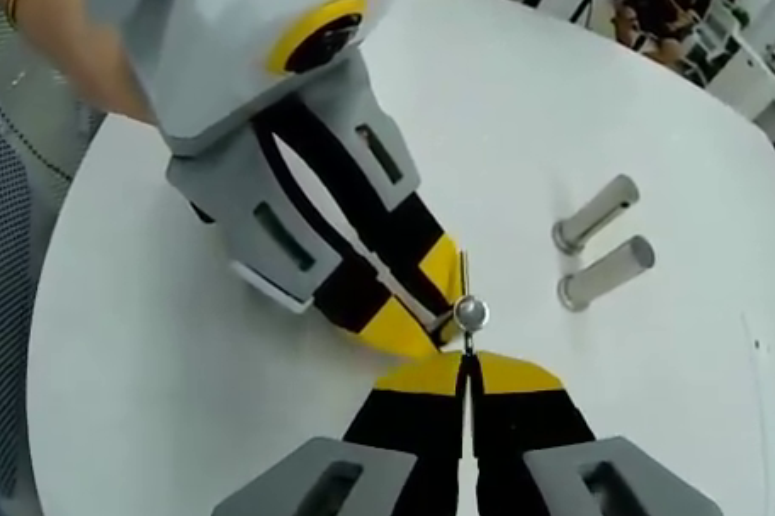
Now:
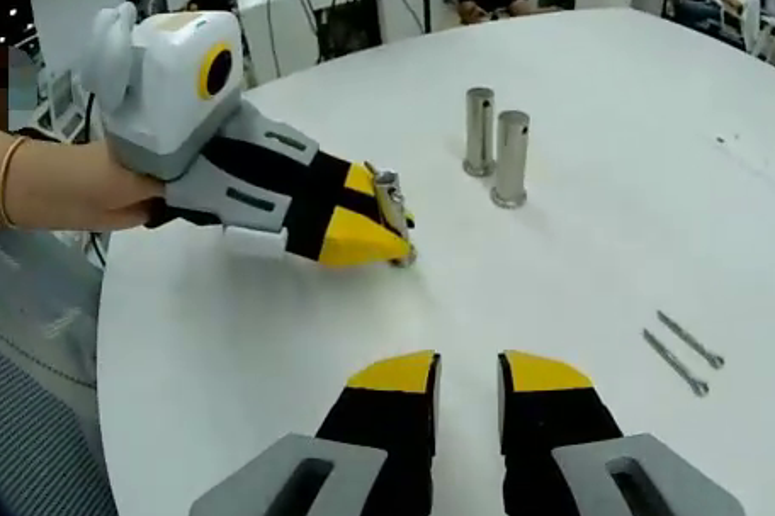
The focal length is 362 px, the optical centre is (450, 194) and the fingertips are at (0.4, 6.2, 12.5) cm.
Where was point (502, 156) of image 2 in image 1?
[602, 264]
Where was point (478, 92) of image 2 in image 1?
[626, 186]
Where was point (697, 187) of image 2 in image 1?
[711, 383]
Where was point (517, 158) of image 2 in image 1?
[612, 277]
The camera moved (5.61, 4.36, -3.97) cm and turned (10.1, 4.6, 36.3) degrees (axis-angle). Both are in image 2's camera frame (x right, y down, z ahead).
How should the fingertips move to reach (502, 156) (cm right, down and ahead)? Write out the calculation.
In image 1: (602, 264)
Lens distortion: too large to triangulate
Depth by eye ≈ 22.4 cm
Right of the camera = (x - centre x) * depth / focal length = (502 - 450) * 22.4 / 362 = 3.2 cm
Down from the camera = (y - centre y) * depth / focal length = (156 - 194) * 22.4 / 362 = -2.4 cm
Offset = (right, down, depth) - fingertips = (3.2, -2.4, 22.4) - (0.4, 6.2, 12.5) = (2.8, -8.6, 9.9) cm
Between the fingers? no
